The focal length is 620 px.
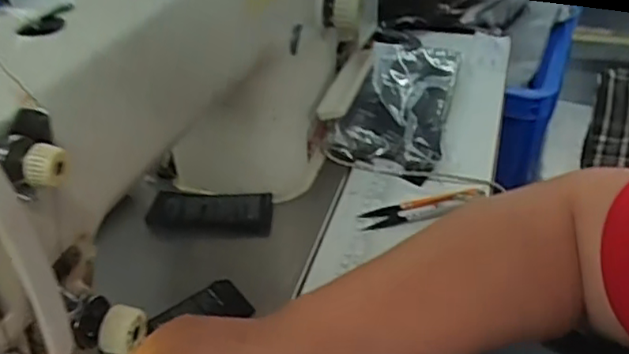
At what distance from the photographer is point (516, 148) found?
0.773 m

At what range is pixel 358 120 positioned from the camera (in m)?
0.550

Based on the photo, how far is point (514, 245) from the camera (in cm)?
40.6

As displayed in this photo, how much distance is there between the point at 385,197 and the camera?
509 millimetres

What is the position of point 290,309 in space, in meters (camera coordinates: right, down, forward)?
(-0.015, 0.080, 0.377)

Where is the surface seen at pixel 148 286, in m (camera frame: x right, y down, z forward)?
(-0.137, 0.090, 0.515)

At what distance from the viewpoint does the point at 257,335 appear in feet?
1.157

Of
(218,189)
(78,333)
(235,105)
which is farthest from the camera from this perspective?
(218,189)

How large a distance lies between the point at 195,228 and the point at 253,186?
63mm

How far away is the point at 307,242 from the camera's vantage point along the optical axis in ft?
1.610

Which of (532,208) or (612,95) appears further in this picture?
(612,95)

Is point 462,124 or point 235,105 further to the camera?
point 462,124

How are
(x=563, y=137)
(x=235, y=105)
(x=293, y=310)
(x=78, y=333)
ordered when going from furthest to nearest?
(x=563, y=137) → (x=235, y=105) → (x=293, y=310) → (x=78, y=333)

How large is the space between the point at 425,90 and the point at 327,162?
123mm

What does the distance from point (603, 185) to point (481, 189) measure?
0.119m

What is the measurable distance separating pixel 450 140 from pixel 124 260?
0.302m

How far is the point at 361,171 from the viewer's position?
0.535 metres

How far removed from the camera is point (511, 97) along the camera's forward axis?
0.706 metres

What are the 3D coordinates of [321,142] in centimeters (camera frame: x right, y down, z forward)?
(0.6, -3.0, 54.4)

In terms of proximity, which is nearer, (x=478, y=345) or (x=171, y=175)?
(x=478, y=345)

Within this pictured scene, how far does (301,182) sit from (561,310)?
229 millimetres

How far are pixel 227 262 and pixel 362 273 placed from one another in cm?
14.1

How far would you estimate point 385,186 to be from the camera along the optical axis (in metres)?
0.520
